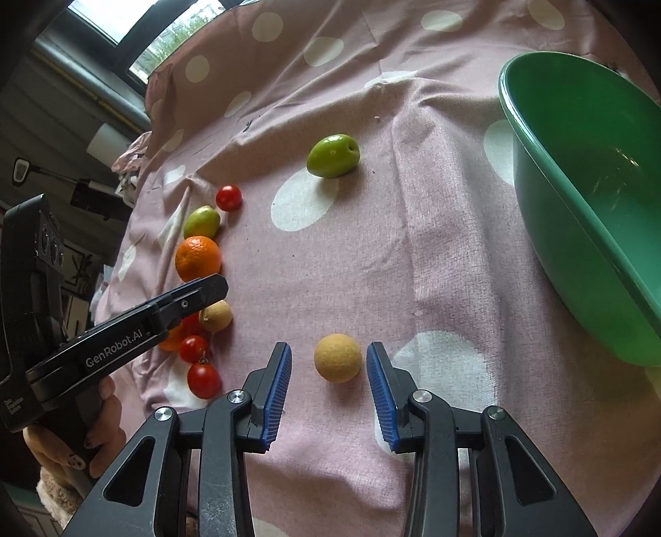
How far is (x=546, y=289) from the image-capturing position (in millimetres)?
102

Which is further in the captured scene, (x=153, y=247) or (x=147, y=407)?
(x=153, y=247)

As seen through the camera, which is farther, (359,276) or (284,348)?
(359,276)

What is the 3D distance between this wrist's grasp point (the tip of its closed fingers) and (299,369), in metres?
0.04

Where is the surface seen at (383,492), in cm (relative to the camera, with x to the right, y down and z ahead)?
(2.2, 8.7, 7.8)

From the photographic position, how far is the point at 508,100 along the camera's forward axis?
0.07m

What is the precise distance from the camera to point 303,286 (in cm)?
17.7

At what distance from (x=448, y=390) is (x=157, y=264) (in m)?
0.35

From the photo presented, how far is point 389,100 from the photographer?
17.7 centimetres

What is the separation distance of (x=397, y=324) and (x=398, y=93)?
0.19 m

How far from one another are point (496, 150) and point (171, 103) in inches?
26.07

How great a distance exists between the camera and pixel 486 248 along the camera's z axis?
101mm

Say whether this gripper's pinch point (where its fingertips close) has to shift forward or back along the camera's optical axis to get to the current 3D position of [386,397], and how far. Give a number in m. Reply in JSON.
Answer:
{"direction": "back", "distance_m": 0.049}

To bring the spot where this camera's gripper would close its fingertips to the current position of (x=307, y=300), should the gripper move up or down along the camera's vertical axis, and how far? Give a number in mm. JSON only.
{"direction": "up", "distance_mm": 25}

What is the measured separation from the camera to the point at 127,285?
32.7 cm

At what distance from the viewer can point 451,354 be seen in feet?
0.33

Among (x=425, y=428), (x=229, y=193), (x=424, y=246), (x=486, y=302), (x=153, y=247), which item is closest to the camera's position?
(x=425, y=428)

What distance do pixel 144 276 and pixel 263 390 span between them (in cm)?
32.5

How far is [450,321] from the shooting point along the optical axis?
104 mm

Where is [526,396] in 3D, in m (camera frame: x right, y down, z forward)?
(0.097, 0.056, 0.088)

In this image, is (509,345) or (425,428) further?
(509,345)

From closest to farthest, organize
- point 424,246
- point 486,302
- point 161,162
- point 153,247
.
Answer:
point 486,302 → point 424,246 → point 153,247 → point 161,162

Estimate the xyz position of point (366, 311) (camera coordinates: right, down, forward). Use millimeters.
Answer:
(22, 16, 148)

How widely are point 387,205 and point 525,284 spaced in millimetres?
101

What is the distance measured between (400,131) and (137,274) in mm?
389

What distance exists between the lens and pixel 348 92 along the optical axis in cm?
23.4

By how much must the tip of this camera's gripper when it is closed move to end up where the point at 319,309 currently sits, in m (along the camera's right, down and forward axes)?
(-0.008, -0.020, 0.036)
